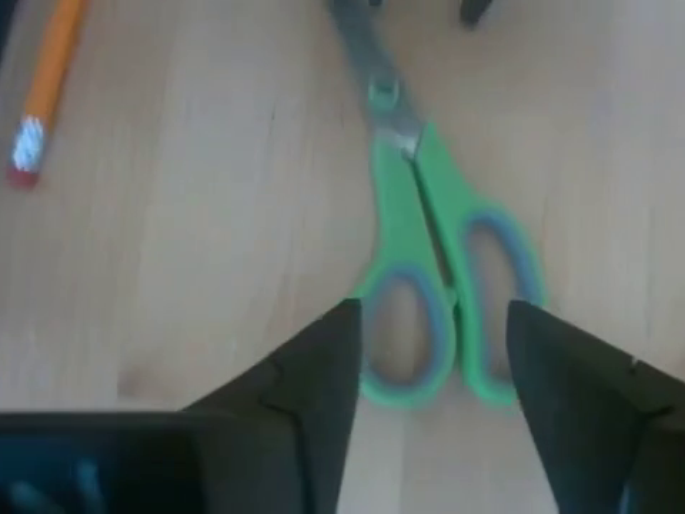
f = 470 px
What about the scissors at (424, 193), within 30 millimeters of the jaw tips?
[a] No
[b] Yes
[a]
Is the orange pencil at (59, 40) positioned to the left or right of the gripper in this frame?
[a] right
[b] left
[b]
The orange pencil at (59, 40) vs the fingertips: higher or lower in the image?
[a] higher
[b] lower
[a]
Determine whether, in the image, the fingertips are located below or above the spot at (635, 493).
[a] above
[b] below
[a]
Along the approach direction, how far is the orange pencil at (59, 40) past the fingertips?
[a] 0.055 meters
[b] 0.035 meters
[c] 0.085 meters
[a]
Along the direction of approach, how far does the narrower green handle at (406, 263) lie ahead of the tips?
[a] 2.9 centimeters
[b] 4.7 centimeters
[b]
